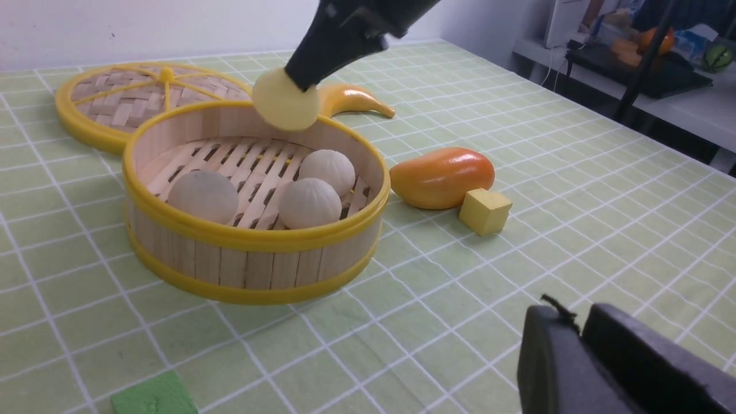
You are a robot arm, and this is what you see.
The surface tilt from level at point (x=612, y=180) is 0 degrees.
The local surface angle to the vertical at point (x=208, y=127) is 0 degrees.
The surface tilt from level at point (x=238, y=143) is 8 degrees.
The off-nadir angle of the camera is 57 degrees.
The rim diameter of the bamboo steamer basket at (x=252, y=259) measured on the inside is 209 mm.
